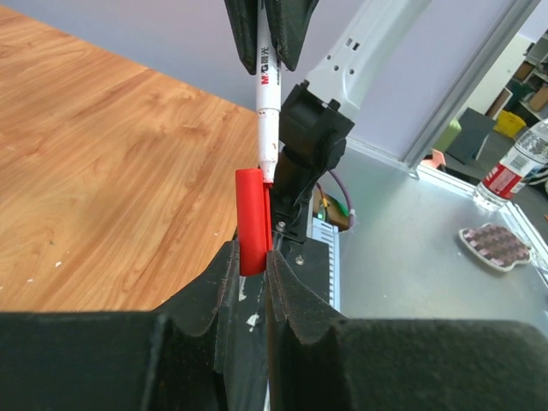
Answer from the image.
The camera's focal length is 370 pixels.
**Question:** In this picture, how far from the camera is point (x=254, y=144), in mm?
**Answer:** Close to 617 millimetres.

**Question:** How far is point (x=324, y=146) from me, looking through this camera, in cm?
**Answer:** 43.8 centimetres from the camera.

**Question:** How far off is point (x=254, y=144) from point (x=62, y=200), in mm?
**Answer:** roughly 324 millimetres

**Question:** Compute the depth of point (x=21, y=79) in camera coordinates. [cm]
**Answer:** Somewhere near 50.5 centimetres.

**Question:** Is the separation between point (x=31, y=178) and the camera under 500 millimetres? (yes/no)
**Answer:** yes

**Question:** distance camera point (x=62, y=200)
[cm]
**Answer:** That's 37.0 centimetres.

